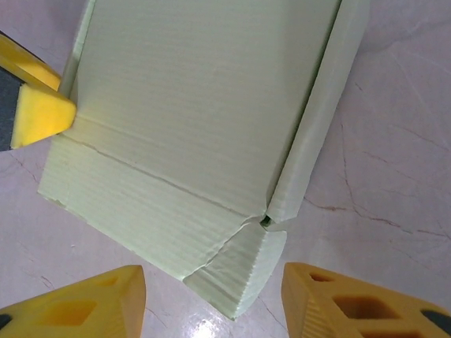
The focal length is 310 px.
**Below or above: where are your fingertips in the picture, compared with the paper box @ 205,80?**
below

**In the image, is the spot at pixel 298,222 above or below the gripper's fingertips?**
above

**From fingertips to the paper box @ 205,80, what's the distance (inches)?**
3.6 in

